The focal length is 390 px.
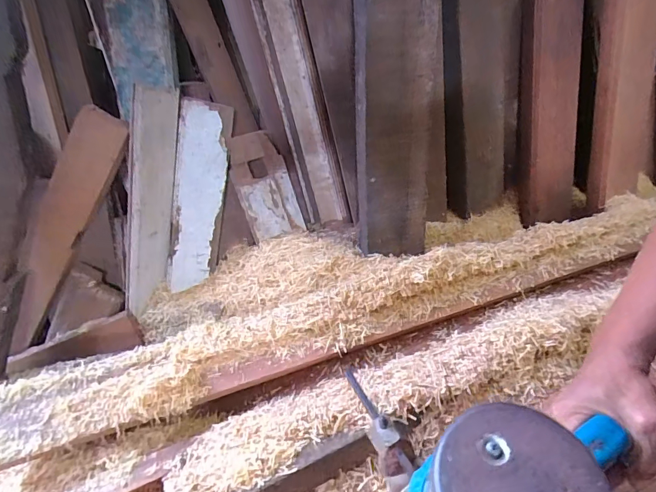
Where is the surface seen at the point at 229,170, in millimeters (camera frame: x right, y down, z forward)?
(-226, -178, 937)

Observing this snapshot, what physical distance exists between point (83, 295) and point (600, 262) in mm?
1251

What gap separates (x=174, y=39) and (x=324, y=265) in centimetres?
59.3

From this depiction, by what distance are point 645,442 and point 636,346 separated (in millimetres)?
92

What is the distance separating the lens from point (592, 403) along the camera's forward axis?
32.1cm

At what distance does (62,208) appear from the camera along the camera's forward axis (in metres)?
0.859

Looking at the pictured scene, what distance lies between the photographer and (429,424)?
0.644 metres

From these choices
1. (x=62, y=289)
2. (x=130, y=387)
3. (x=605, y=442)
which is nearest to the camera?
(x=605, y=442)

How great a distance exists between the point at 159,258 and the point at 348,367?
50.0 centimetres

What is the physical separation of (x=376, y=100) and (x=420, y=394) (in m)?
0.550

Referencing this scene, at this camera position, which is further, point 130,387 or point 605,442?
point 130,387

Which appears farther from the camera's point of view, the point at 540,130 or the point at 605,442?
the point at 540,130

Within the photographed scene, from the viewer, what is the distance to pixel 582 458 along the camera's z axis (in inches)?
8.53

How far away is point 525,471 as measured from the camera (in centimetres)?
21.6

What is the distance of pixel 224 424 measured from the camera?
69.5 centimetres

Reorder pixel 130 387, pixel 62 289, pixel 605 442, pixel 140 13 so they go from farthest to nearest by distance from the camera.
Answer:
pixel 62 289 > pixel 140 13 > pixel 130 387 > pixel 605 442

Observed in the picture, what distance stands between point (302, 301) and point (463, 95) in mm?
650

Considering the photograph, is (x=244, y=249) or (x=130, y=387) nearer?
(x=130, y=387)

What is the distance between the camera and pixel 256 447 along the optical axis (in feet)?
2.053

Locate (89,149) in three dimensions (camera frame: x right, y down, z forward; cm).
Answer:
(-46.0, -18.9, 80.3)

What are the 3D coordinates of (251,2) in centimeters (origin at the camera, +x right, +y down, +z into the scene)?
(-16.2, -52.6, 85.5)

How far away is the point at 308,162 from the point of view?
0.999 meters

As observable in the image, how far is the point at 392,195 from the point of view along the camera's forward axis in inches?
33.44
